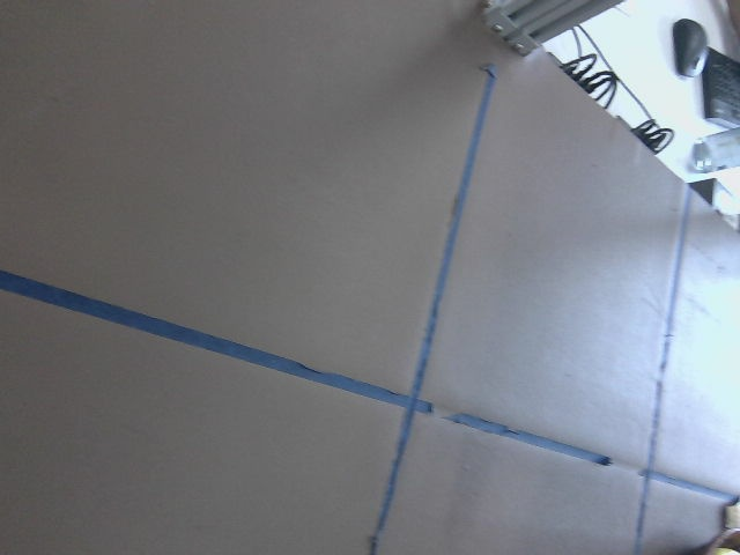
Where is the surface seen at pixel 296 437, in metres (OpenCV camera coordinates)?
(-0.054, 0.114, 0.390)

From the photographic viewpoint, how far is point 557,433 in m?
0.562

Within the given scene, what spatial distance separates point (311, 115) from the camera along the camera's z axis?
0.415 metres

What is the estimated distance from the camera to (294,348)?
393mm

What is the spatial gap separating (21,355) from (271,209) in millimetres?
179

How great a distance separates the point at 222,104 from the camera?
374 mm

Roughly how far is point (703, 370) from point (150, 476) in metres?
0.738

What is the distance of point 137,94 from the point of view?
0.342m

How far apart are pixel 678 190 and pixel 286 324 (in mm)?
621

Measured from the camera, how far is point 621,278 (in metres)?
0.648

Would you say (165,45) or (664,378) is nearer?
(165,45)

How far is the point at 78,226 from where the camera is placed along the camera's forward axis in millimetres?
318

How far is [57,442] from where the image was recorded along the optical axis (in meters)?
0.304

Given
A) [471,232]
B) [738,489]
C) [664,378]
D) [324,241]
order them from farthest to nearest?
[738,489] > [664,378] > [471,232] > [324,241]

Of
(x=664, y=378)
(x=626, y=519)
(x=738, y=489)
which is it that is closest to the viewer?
(x=626, y=519)

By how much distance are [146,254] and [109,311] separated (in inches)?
1.62

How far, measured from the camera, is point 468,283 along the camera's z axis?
19.70 inches

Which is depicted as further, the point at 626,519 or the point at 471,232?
the point at 626,519

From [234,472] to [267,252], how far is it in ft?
0.499

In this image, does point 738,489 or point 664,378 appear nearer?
point 664,378

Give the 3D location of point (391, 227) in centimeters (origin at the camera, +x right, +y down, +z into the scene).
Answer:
(1.7, -4.5, 45.2)

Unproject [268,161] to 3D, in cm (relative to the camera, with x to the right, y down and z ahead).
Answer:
(-7.4, -8.7, 39.2)

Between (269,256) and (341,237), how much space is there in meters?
0.064
